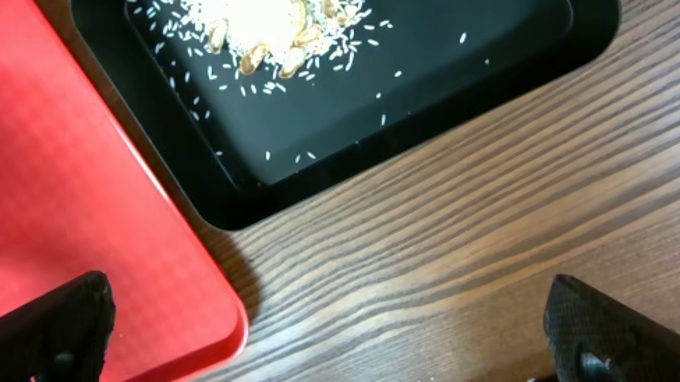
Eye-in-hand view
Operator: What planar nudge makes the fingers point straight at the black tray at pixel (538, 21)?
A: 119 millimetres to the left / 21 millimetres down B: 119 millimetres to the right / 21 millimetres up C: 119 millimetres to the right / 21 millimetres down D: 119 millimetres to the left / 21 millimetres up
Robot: B
